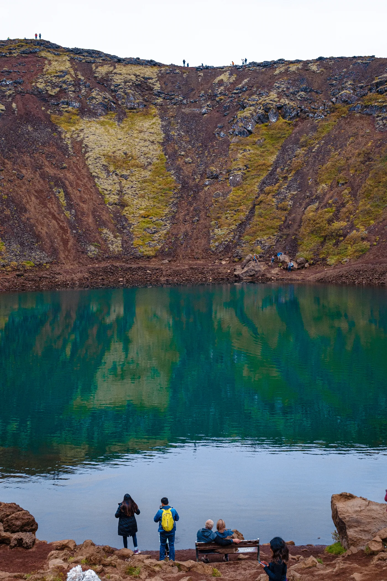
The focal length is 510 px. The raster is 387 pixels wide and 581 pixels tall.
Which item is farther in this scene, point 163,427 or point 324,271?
point 324,271

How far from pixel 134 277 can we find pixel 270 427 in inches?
2265

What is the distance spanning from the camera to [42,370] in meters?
31.8

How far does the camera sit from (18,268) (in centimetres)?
7550

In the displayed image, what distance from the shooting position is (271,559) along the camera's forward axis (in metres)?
10.6

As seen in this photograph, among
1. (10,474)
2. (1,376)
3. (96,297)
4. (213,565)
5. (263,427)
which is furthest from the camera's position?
(96,297)

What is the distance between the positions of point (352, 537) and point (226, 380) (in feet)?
57.7

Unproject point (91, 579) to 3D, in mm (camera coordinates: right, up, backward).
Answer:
(-1597, -4519, -7973)

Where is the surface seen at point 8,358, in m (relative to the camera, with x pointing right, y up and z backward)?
(-12.61, -4.66, -34.75)

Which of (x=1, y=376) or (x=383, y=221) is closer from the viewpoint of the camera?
(x=1, y=376)

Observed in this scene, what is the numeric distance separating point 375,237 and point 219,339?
42.2 meters

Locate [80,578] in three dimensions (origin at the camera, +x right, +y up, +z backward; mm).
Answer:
(-1761, -4506, -7973)

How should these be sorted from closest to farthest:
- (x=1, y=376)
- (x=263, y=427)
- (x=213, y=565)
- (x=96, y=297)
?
1. (x=213, y=565)
2. (x=263, y=427)
3. (x=1, y=376)
4. (x=96, y=297)

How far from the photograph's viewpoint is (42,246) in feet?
262

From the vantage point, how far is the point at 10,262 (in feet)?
248

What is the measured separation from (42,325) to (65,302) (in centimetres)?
1270

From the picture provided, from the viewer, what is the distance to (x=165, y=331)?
145 ft

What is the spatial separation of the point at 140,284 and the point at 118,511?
62.0 meters

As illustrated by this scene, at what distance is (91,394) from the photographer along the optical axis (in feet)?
87.6

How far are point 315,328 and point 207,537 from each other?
32.8 m

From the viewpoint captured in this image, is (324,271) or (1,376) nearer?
(1,376)

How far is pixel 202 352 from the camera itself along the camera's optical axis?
36625mm

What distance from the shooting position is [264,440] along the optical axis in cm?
1972
